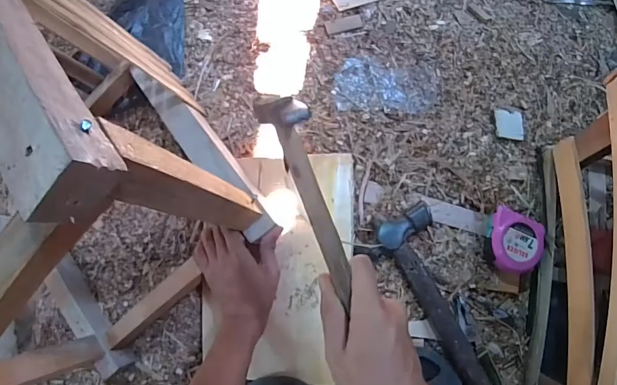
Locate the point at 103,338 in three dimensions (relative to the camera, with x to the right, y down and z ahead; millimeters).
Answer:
(-287, 192, 505)

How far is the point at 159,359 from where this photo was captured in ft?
1.737

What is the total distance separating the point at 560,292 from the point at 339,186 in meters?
0.339

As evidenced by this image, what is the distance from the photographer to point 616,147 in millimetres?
327

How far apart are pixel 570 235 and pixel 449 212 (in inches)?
6.53

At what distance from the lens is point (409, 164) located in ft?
1.816

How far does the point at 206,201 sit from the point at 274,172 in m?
0.207

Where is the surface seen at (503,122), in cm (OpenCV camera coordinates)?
(27.8, -11.0, 55.3)

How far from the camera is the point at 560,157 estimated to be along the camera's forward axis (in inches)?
18.88

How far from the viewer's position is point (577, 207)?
0.423m

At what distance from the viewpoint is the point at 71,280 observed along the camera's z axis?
534mm

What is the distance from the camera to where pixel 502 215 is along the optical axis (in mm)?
494

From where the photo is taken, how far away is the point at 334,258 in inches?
11.14

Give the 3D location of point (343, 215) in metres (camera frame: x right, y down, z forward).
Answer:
(0.042, 0.027, 0.501)

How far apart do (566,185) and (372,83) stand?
30.0 cm

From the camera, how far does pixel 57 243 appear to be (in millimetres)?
208
